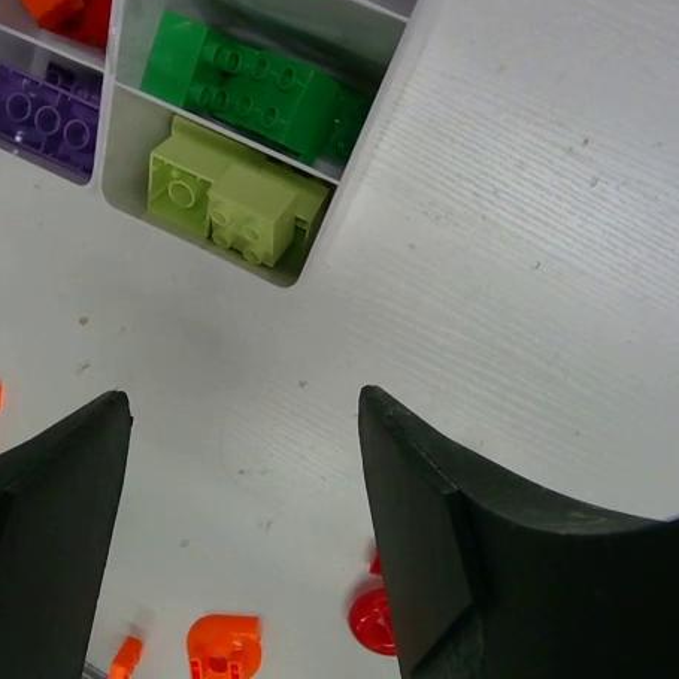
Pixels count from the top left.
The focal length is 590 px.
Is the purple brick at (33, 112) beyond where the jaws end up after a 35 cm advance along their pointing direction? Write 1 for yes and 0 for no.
0
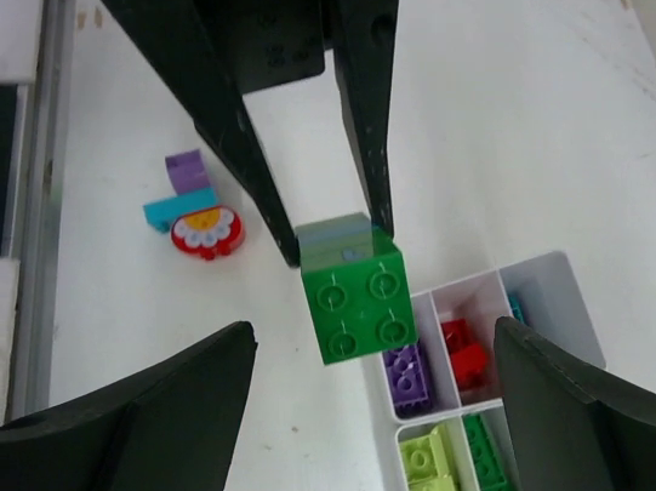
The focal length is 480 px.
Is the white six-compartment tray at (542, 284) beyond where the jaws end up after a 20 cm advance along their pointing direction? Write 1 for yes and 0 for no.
0
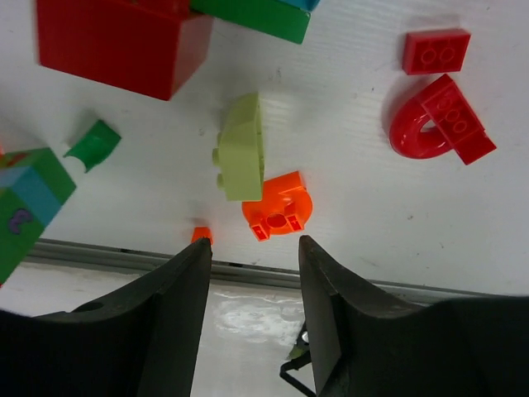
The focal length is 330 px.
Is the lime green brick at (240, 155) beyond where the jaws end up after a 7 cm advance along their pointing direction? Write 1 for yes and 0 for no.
0
